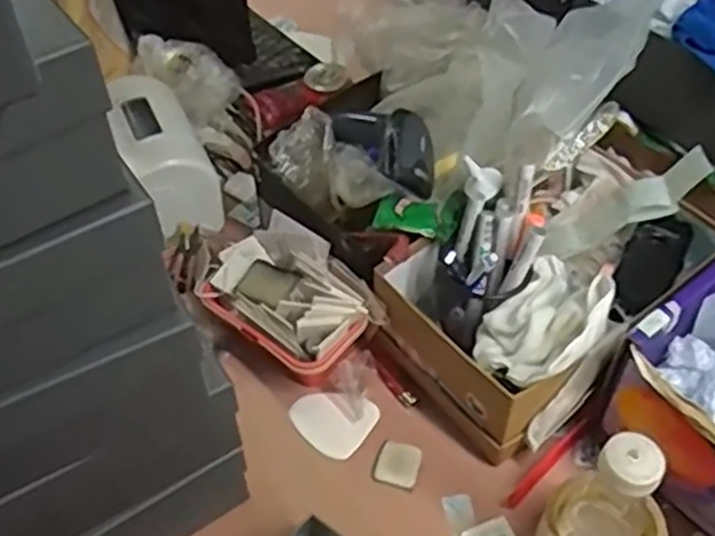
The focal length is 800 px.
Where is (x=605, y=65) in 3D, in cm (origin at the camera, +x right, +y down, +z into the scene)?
(22.1, -18.1, 72.2)

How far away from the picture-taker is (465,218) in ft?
2.506

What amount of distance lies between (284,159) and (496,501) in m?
0.385

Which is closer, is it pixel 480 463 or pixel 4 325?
pixel 4 325

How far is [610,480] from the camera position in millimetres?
545

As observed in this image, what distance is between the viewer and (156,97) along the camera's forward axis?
0.910 m

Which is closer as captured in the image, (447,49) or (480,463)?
(480,463)

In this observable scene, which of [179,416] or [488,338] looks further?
[488,338]

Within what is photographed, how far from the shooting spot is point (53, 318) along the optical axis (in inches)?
17.65

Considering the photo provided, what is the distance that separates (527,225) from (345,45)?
0.456 metres

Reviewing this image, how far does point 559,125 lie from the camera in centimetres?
71.4

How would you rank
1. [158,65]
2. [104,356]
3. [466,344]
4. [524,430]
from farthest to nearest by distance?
[158,65] → [466,344] → [524,430] → [104,356]

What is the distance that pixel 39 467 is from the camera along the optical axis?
517mm

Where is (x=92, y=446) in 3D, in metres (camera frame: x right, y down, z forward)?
(-0.180, 0.121, 0.533)

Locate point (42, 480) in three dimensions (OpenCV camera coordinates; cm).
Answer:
(-21.3, 14.4, 52.9)

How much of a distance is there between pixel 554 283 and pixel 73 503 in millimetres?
455

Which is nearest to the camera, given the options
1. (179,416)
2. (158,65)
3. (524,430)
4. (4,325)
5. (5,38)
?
(5,38)

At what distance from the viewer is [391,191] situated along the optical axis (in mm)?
796

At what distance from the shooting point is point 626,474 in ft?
1.754

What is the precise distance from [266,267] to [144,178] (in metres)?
0.160

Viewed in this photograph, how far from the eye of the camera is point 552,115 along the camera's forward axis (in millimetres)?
714

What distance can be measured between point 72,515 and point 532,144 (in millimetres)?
531

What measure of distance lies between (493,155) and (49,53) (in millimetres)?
510
